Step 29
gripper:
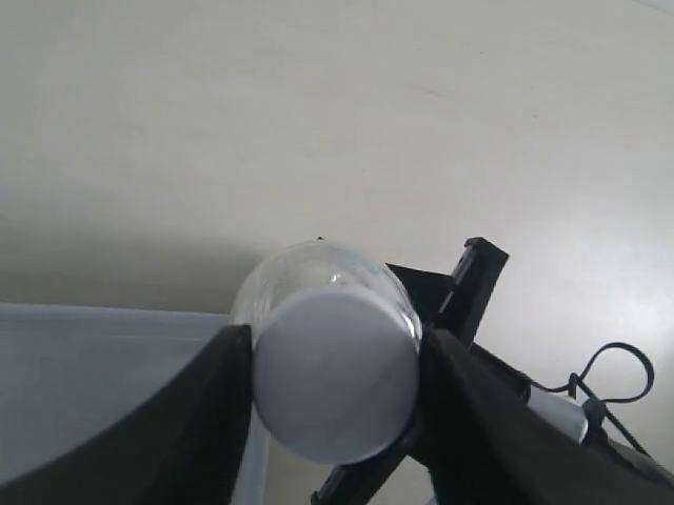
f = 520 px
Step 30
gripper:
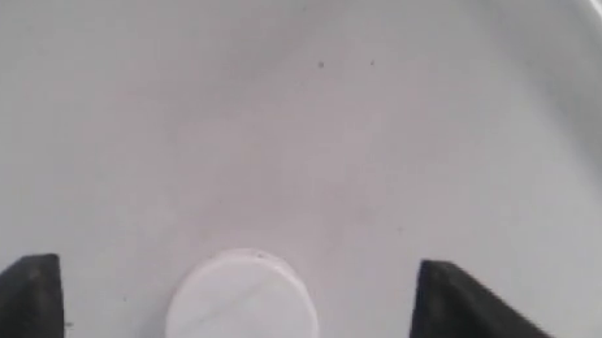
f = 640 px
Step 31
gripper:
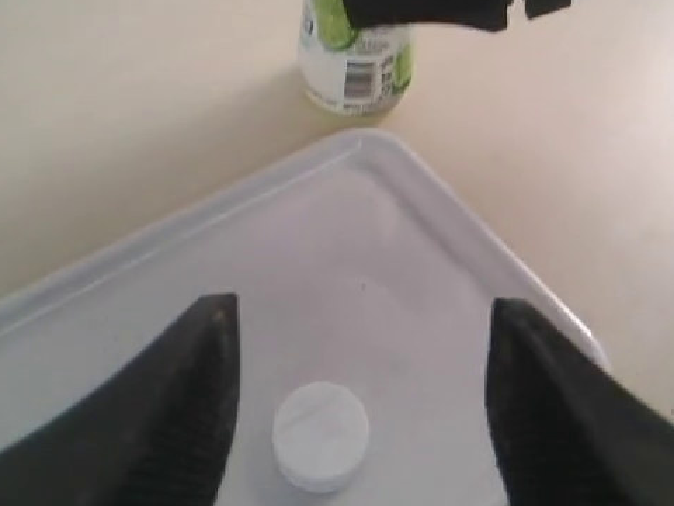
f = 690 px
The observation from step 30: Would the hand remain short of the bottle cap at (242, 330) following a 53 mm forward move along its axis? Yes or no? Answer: no
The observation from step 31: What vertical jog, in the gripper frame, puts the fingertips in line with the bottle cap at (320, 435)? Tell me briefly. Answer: Looks like 120 mm down.
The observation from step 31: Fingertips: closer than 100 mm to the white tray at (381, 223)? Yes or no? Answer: no
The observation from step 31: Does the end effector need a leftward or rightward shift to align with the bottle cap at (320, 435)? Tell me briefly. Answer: The answer is left.
